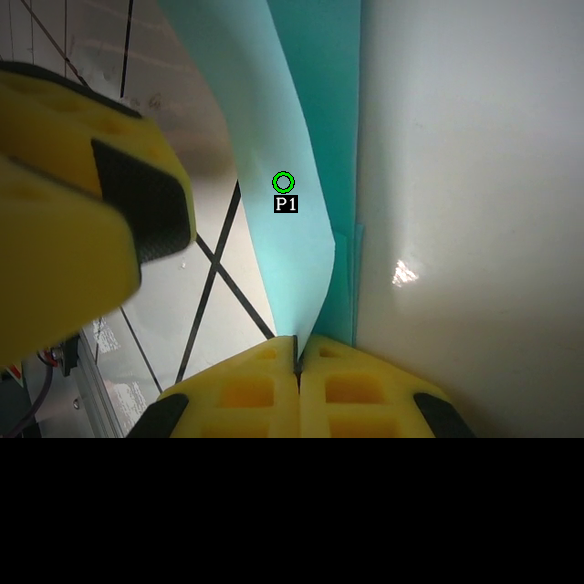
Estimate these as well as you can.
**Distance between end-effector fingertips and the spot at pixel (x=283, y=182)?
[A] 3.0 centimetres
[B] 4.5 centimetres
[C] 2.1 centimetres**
[B] 4.5 centimetres

